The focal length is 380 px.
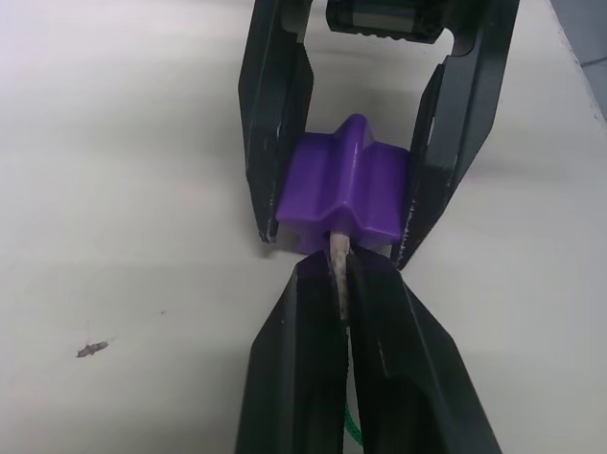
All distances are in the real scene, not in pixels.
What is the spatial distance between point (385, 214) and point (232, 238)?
4.5 centimetres

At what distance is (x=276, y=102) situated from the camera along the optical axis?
0.093 meters

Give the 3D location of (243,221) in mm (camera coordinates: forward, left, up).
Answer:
(112, 18, 2)

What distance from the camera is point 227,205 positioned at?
114mm

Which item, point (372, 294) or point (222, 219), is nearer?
point (372, 294)

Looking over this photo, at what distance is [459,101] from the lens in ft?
0.282

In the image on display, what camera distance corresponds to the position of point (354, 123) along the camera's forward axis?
0.319ft

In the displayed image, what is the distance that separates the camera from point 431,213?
89 millimetres

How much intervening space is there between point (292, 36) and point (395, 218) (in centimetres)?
5.3

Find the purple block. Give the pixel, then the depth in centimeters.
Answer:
(346, 189), 8.7 centimeters

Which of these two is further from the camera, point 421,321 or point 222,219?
point 222,219

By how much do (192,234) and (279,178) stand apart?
3.4 cm

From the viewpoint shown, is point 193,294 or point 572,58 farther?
point 572,58

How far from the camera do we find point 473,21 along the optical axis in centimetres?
9.2

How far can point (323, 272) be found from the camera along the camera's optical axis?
88 mm

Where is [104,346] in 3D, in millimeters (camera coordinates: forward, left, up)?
(94, 50, -30)

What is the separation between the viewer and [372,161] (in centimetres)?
9.8

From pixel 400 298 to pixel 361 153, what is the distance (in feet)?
0.127
